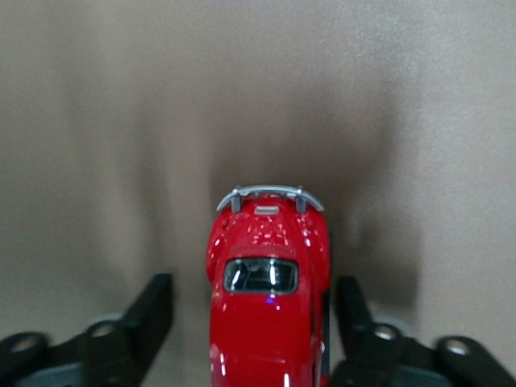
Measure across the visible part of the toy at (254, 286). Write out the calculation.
Actual size ≈ 3.9 cm
Opposite edges: (212, 286), (329, 286)
Size in pixels = 329 − 212 = 117 px
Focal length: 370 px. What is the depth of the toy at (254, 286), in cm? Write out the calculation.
Depth = focal length × actual size / size in pixels = 370 × 3.9 / 117 = 12.3 cm
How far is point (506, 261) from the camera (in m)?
0.142
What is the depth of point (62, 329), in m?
0.169
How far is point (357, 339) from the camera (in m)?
0.116
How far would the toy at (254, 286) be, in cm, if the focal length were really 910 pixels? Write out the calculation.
Depth = focal length × actual size / size in pixels = 910 × 3.9 / 117 = 30.3 cm
